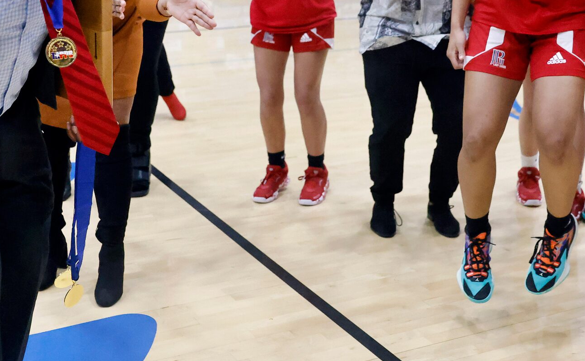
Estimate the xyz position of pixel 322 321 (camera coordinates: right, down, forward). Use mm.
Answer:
(109, 488, 3429)

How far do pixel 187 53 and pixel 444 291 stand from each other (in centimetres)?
504

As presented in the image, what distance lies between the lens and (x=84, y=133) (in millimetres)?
2481

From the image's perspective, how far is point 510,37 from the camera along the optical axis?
3.33 m

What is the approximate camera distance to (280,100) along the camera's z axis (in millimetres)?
4505

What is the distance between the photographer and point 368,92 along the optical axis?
4080mm

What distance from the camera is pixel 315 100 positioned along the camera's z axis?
4.51 meters

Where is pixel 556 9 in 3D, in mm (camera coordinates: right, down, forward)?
(908, -586, 3259)

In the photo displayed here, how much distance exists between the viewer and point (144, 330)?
3.42m

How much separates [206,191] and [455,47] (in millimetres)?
1775

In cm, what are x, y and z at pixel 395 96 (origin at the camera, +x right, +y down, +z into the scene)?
(43, -35, 404)

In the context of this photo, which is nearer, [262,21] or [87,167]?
[87,167]

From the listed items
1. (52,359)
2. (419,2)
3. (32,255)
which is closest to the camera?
(32,255)

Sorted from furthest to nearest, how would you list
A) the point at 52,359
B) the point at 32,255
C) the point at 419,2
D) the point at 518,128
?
the point at 518,128, the point at 419,2, the point at 52,359, the point at 32,255

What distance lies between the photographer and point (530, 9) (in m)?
3.28

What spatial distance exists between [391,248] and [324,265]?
35cm

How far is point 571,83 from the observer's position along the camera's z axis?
321cm

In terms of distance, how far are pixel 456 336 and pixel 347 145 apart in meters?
2.41

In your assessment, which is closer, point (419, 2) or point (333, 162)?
point (419, 2)

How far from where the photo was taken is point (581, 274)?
3783 mm

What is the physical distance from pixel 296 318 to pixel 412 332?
16.4 inches

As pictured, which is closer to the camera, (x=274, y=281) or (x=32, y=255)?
(x=32, y=255)

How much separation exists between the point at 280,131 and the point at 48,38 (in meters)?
2.37
